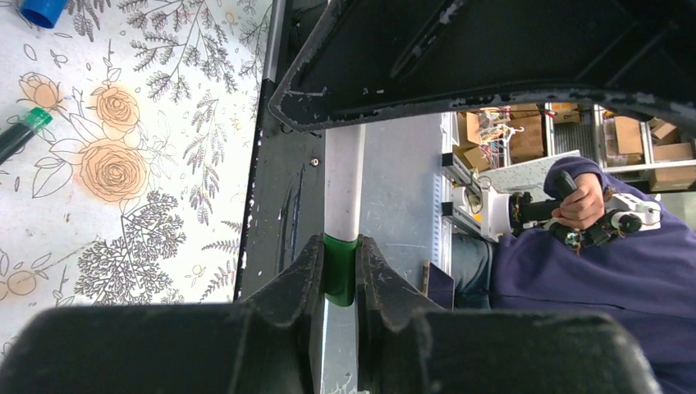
Estimate depth: the green cap seen at [341, 275]. Tell me briefly.
Answer: Estimated at 4.9 in.
For this image, is the camera closer to point [523, 266] or not, when compared with point [559, 171]?
Answer: No
Which of the two, point [414, 94] or point [645, 234], is further from the camera? Tell me briefly.
Answer: Point [645, 234] sits farther back.
Looking at this photo, what's the depth of point [467, 190]? Tell me briefly.
Answer: Point [467, 190] sits about 34.8 in away.
Tell me how far into the scene point [570, 231] sits, measured from the camera. Tell me briefly.
Answer: About 30.4 in from the camera.
